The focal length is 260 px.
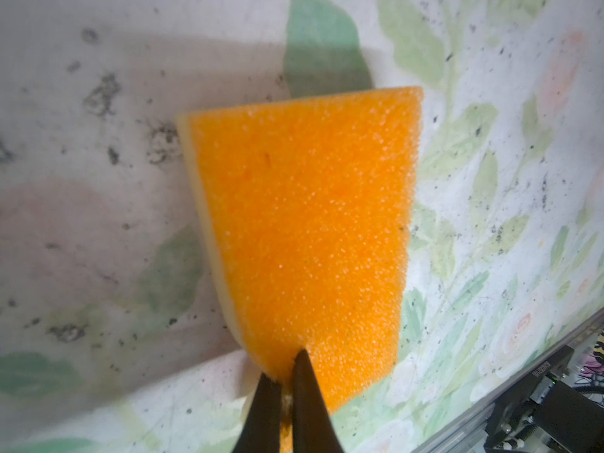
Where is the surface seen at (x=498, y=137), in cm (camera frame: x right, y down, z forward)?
(10.6, -4.5, 14.6)

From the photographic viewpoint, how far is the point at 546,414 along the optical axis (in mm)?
347

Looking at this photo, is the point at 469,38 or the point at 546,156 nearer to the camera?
the point at 469,38

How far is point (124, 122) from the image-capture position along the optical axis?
61 mm

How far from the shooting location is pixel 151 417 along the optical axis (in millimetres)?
90

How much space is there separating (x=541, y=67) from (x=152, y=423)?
0.24 meters

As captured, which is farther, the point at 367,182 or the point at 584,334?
the point at 584,334

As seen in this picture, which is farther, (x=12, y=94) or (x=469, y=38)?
(x=469, y=38)

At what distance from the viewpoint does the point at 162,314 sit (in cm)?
8.1

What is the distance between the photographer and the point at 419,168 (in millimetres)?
121

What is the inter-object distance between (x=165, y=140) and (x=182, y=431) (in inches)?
3.93

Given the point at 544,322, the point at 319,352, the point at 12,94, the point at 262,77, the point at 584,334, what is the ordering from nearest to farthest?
the point at 12,94, the point at 262,77, the point at 319,352, the point at 544,322, the point at 584,334

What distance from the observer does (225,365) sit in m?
0.10

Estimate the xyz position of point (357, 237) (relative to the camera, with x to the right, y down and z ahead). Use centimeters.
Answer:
(1.8, 0.3, 9.0)

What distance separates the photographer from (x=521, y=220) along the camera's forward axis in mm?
195

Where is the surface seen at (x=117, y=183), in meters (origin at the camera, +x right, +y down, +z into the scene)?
(-0.047, -0.010, 0.064)

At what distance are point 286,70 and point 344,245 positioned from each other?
0.05 metres

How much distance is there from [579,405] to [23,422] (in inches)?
19.37

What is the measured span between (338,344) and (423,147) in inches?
3.40

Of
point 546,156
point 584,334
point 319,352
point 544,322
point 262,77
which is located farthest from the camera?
point 584,334

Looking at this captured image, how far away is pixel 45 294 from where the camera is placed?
6.4 centimetres

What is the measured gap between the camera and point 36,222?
0.191 ft

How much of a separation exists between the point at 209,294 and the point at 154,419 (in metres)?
0.05
